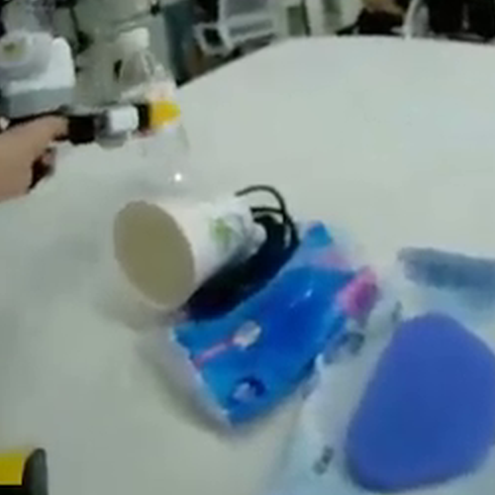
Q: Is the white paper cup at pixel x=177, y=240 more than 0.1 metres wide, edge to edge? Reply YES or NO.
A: NO
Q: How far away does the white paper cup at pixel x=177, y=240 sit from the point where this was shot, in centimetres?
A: 24.2 centimetres
